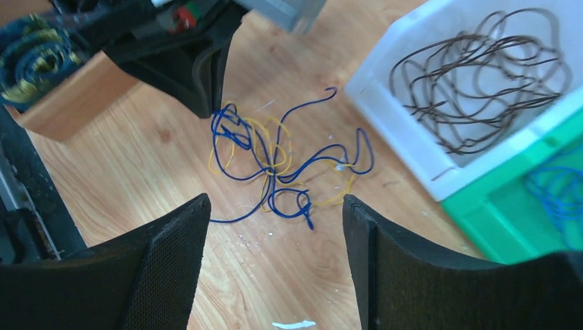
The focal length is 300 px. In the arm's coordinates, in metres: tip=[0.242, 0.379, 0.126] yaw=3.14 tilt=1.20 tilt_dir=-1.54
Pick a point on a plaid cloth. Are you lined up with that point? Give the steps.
Plaid cloth: at (41, 60)
Where the gripper would land if lowered vertically: (293, 228)
Offset right in the image ≈ -0.243 m
Offset up in the image ≈ 0.158 m
Image right, in the arm's axes = (cos(yaw), sin(yaw)) = (cos(3.14), sin(3.14)) = (-1.000, 0.002)
Image up, in the arm's axes = (-sin(yaw), cos(yaw)) = (-0.002, -1.000)
Move = offset right * image right + offset up * image up = -0.243 * (-1.000, 0.002) + 0.158 * (-0.002, -1.000) = (0.243, -0.158) m
New position = tip + move = (0.242, 0.379) + (0.243, -0.158) = (0.485, 0.221) m
Length of the move = sqrt(0.243^2 + (-0.158)^2) = 0.290 m
Lined up (within 0.02 m)? 0.290 >= 0.02, so no
